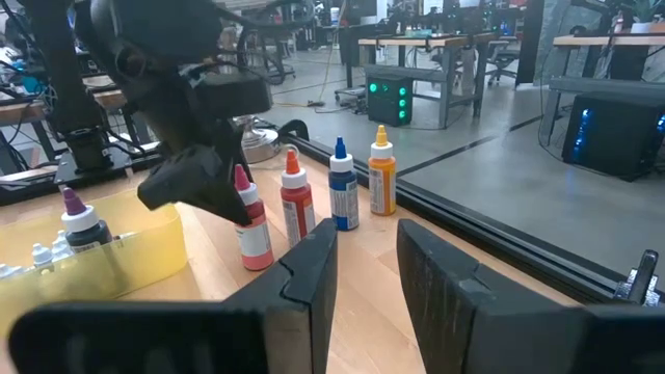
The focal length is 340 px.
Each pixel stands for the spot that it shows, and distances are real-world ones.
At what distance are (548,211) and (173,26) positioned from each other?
257.1 centimetres

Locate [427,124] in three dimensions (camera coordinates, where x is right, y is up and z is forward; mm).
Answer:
(1180, 761, 4063)

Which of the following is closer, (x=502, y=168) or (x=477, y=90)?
(x=502, y=168)

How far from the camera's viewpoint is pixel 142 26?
0.20 m

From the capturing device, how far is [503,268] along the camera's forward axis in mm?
349

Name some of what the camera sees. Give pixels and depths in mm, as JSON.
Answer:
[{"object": "blue bottle", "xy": [345, 189], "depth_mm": 405}, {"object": "orange-yellow bottle", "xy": [381, 184], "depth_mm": 441}]

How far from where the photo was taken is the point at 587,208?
2227mm

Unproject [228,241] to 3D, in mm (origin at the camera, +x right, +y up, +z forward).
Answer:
(-132, -71, 432)

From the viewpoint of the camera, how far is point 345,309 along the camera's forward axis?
31.7cm

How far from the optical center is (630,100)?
2494 millimetres

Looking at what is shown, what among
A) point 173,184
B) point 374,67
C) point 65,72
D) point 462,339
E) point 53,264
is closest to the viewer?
point 462,339

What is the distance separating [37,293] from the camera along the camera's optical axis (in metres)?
0.30

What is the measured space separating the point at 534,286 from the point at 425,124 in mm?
3960

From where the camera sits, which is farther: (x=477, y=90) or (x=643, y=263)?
(x=477, y=90)

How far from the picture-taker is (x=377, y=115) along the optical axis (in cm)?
424.1

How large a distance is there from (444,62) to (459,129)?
76.5cm

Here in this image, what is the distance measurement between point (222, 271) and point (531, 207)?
2.43 meters

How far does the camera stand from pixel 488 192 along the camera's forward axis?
2525 mm
